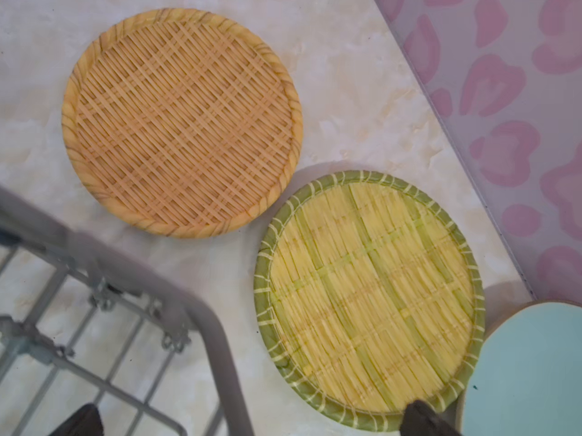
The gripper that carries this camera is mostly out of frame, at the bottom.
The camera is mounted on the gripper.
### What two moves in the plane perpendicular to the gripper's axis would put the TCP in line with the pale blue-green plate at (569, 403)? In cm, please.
Go 25.9 cm to the right and 12.8 cm down.

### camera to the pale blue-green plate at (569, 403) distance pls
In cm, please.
It's about 24.5 cm away.

